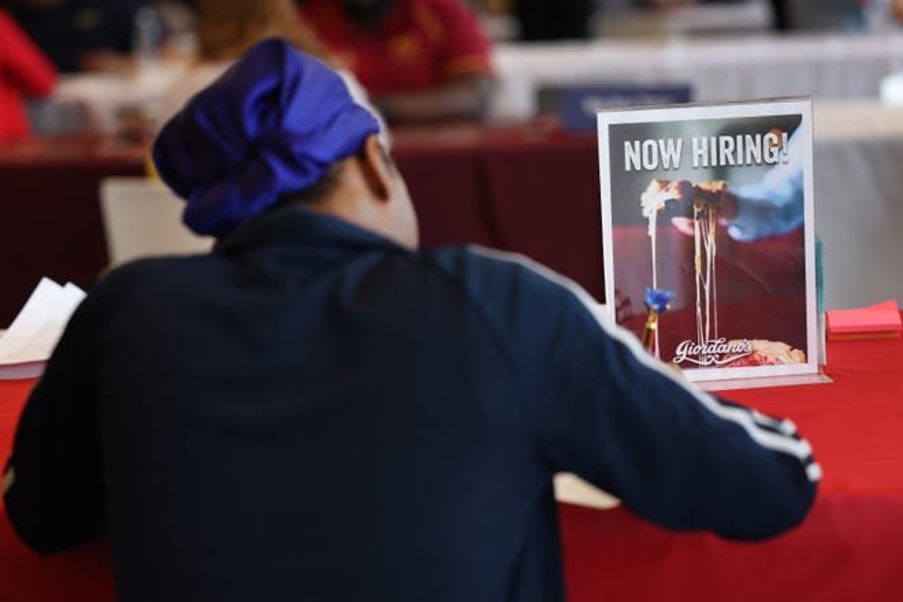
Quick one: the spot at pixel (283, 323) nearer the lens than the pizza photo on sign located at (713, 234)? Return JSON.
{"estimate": true}

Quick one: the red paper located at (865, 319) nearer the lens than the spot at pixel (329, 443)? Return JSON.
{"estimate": false}

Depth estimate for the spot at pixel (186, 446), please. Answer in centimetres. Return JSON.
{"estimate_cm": 167.7}

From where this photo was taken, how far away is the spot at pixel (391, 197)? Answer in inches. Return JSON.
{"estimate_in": 71.1}

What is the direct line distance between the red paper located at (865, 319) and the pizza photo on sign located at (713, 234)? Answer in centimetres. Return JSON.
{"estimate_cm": 31.2}

